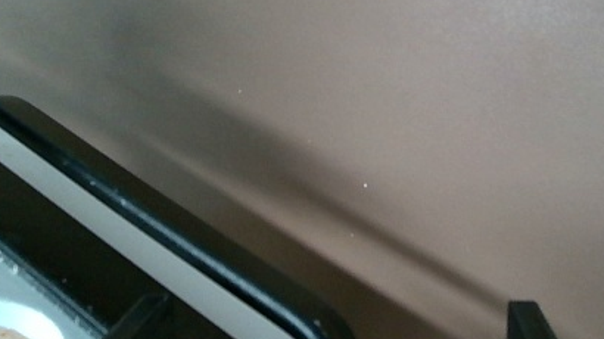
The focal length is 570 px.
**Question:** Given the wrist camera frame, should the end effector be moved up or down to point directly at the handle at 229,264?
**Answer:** up

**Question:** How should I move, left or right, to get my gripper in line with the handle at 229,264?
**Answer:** left

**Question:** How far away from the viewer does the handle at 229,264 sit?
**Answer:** 6.5 inches

